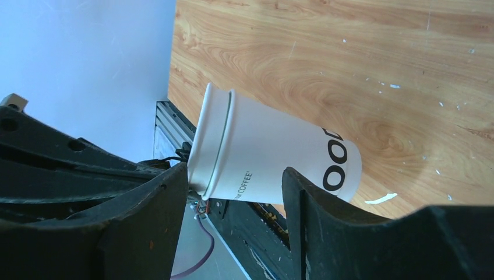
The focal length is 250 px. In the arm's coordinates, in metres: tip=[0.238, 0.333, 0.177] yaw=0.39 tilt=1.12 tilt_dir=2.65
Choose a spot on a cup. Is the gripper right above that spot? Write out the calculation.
Cup: at (274, 158)
Where the gripper would land: (267, 163)
Gap right in the image ≈ 0.000 m
Gap up in the image ≈ 0.002 m
Image right, in the arm's axes = (cos(yaw), sin(yaw)) = (cos(0.39), sin(0.39)) = (0.925, 0.380)
Image up, in the arm's axes = (-sin(yaw), cos(yaw)) = (-0.380, 0.925)
Move = gap right * image right + gap up * image up = 0.000 * (0.925, 0.380) + 0.002 * (-0.380, 0.925) = (-0.001, 0.002) m
Goal = tip + move = (0.238, 0.333) + (-0.001, 0.002) = (0.237, 0.335) m
Length of the move = sqrt((-0.001)^2 + 0.002^2) = 0.002 m
Lined up (within 0.02 m)? 0.002 < 0.02, so yes
